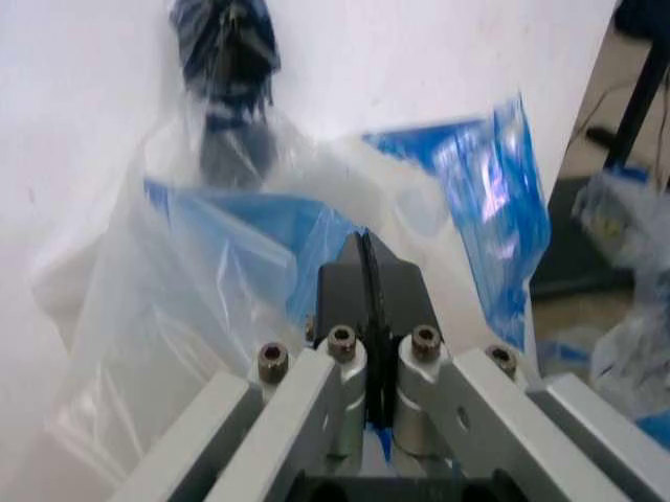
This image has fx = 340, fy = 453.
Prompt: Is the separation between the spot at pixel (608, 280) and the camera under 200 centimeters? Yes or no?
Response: Yes.

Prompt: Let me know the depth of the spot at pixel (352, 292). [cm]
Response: 11.1

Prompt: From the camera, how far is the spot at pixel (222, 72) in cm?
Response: 19.8

